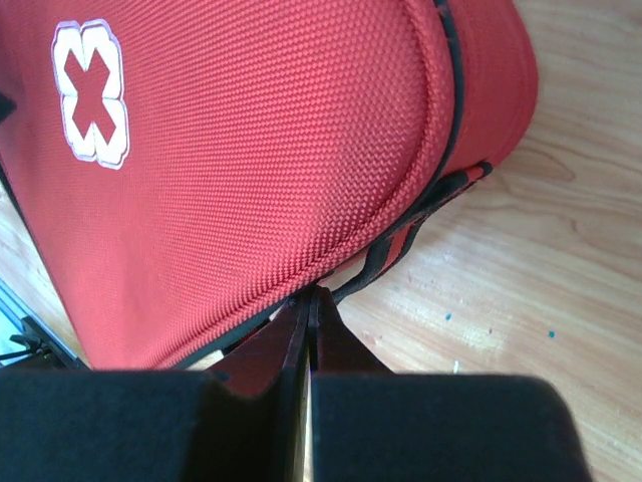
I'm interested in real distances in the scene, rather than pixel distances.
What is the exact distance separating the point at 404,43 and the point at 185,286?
0.109 meters

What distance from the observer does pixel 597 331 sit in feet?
0.552

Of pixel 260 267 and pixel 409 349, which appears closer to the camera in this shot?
pixel 260 267

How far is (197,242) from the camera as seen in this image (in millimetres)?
149

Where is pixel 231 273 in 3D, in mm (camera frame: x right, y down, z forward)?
(-29, 10, 140)

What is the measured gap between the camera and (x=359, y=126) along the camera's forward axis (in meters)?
0.104

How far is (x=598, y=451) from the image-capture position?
0.179 m

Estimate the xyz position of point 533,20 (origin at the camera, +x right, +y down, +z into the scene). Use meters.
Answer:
(0.077, -0.080, 0.154)

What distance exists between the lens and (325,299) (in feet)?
0.411

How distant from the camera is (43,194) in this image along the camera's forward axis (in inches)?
8.76

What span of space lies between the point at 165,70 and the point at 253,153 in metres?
0.045

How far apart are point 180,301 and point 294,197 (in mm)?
69

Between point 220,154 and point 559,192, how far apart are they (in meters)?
0.127

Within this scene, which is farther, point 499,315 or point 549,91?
point 499,315

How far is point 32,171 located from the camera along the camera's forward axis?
0.738 ft

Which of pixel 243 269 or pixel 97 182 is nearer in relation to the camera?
pixel 243 269

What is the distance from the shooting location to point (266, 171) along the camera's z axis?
12.4cm
